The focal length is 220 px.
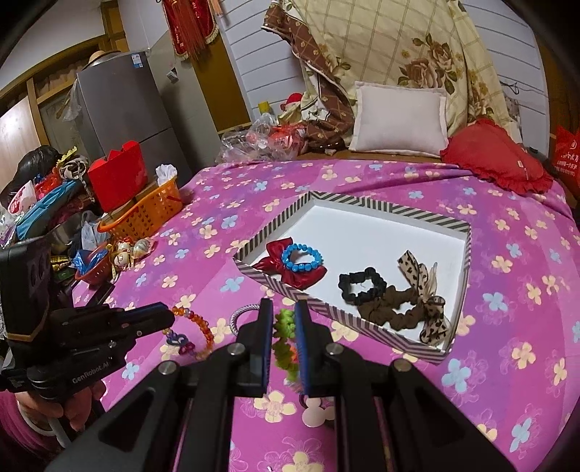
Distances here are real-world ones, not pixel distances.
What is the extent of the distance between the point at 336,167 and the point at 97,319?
0.637 m

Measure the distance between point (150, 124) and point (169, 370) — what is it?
161.6 centimetres

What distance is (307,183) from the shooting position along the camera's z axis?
58.1 cm

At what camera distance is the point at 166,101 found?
1453 millimetres

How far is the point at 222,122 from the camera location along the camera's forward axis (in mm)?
1342

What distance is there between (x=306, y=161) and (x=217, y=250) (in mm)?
477

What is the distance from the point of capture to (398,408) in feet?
0.148

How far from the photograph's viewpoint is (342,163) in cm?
60.7

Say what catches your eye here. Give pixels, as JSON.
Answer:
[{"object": "multicoloured bead bracelet", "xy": [284, 349]}]

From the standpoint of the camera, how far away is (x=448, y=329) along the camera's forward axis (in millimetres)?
165

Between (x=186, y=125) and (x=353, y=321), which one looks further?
(x=186, y=125)

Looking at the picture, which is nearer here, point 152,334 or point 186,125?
point 152,334

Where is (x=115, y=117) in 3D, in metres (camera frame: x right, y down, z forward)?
(-1.026, -0.816, 0.909)

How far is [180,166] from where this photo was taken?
1405 millimetres

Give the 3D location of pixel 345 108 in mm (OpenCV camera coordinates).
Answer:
(286, -609, 801)

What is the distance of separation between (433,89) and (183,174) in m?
1.597

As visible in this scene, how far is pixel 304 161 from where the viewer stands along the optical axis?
0.739m

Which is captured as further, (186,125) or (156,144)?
(186,125)
